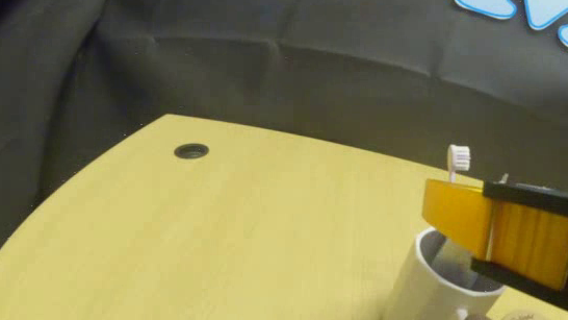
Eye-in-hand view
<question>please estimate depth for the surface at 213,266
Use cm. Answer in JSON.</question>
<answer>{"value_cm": 32.9}</answer>
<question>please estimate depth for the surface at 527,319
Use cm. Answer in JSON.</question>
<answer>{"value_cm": 25.9}</answer>
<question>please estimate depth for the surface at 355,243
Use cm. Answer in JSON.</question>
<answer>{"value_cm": 38.7}</answer>
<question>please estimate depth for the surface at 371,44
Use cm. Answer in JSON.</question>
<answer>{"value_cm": 58.7}</answer>
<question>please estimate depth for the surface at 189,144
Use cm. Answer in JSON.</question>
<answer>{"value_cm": 61.5}</answer>
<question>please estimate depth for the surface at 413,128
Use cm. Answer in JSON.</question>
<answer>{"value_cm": 62.9}</answer>
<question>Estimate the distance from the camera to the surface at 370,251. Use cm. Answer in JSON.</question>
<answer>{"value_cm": 37.4}</answer>
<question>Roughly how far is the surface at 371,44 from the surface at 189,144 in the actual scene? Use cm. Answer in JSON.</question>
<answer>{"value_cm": 38.6}</answer>
